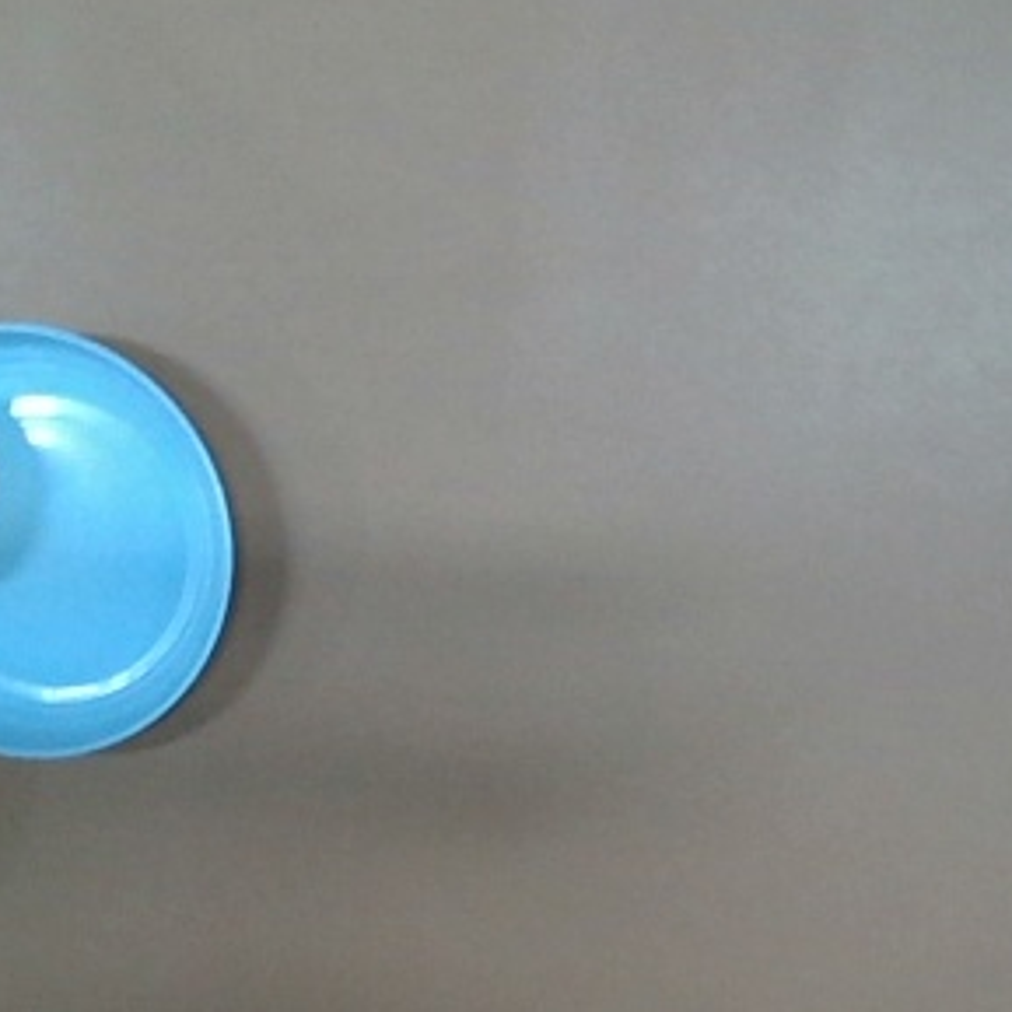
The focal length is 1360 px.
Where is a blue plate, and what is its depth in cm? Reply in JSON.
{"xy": [78, 618], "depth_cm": 63.3}
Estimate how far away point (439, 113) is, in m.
0.592
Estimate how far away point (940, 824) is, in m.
0.622
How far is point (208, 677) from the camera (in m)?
0.644
